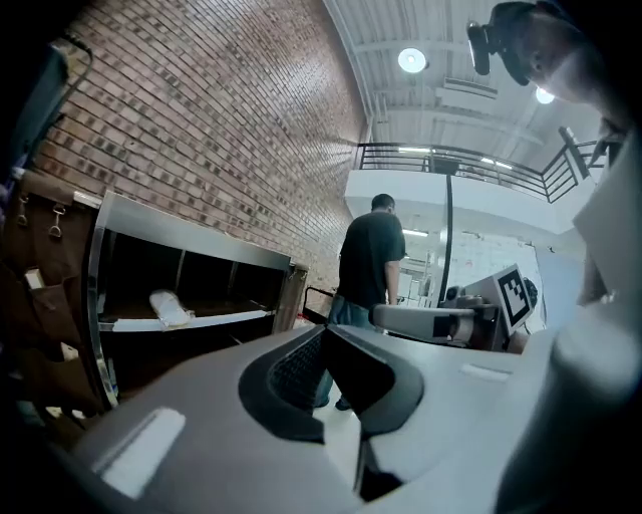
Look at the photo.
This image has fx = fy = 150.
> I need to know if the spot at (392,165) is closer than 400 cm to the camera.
Yes
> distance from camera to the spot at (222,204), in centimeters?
About 85.6 cm
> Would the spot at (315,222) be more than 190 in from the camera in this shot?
No
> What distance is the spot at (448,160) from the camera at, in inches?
About 84.3 in
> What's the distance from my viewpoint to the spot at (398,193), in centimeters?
About 224.7 cm
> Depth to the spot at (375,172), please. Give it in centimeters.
About 253.2 cm
